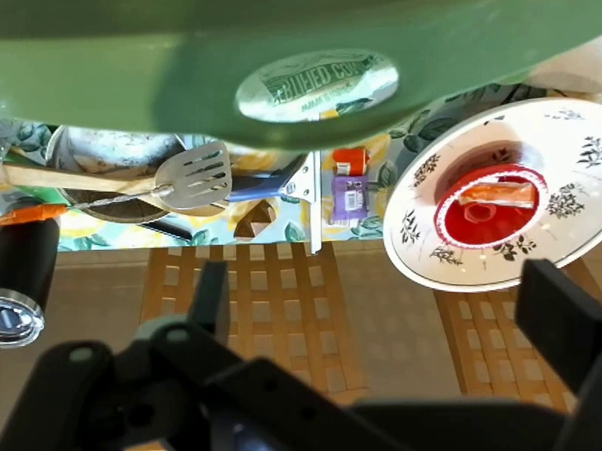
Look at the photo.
1. Not the length, the width: how wide is the red dish?
about 146 millimetres
2. What distance separates the bowl from the camera?
about 724 millimetres
3. Tell me the distance from the viewpoint to the red dish.
about 749 millimetres
